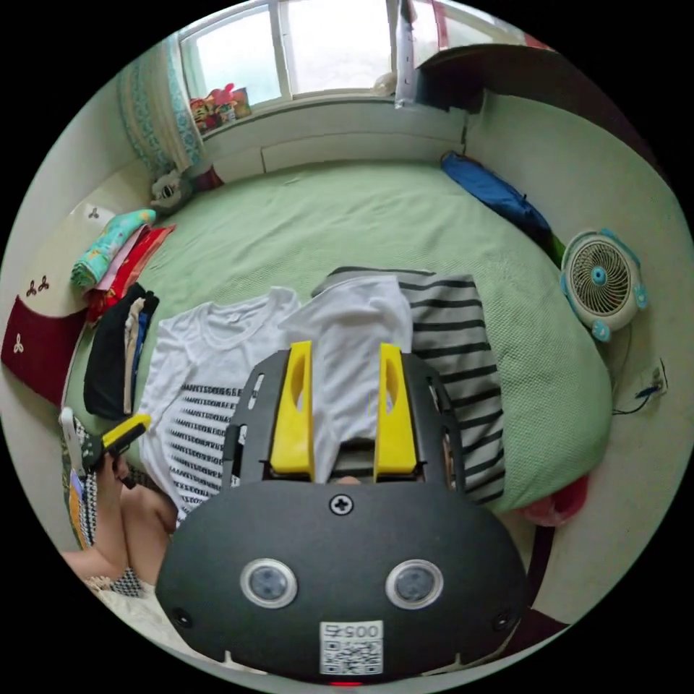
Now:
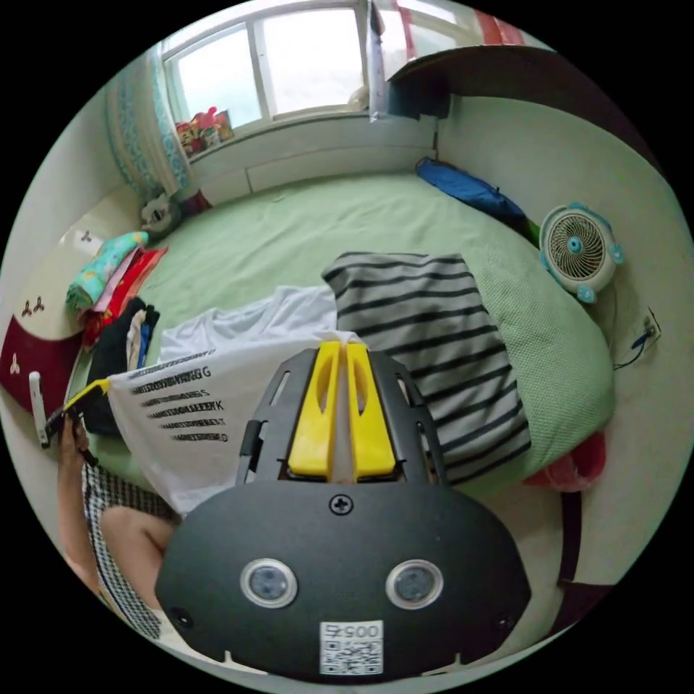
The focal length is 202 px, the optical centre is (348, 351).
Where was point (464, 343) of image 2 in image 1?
[455, 386]
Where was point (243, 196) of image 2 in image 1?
[257, 175]
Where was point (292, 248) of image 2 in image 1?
[295, 241]
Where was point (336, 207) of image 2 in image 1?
[349, 197]
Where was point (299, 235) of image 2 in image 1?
[305, 226]
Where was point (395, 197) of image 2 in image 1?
[413, 192]
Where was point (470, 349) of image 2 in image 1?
[460, 392]
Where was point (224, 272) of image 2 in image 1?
[224, 261]
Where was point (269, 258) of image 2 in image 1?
[270, 251]
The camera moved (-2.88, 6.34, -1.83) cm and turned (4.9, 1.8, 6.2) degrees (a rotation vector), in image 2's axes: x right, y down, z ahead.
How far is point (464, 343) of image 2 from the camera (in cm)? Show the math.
In image 1: (455, 386)
Lens distortion: too large to triangulate
Depth by eye ≈ 26.4 cm
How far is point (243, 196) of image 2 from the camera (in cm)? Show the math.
In image 1: (257, 175)
Lens distortion: too large to triangulate
Depth by eye ≈ 107.0 cm
